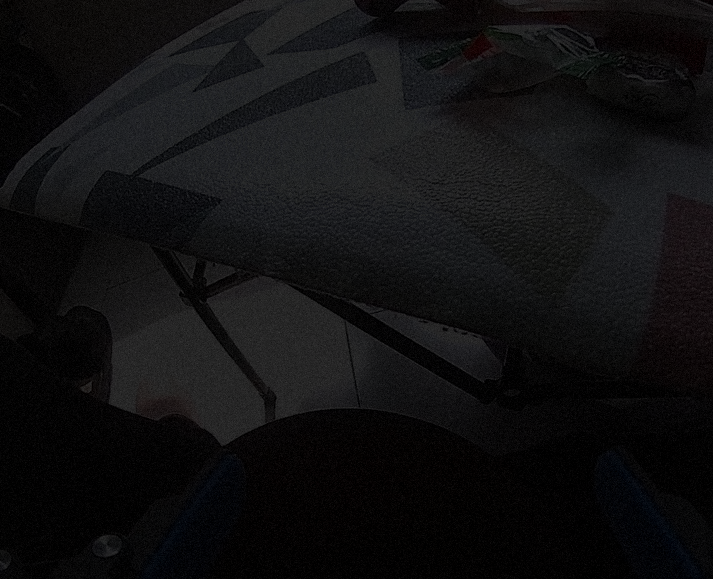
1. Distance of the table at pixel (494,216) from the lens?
125mm.
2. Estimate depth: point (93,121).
327mm.
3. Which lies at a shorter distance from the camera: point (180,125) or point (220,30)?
Point (180,125).
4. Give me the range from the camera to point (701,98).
161mm.
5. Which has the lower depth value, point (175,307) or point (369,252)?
Point (369,252).
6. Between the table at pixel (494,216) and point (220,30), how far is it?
466mm.
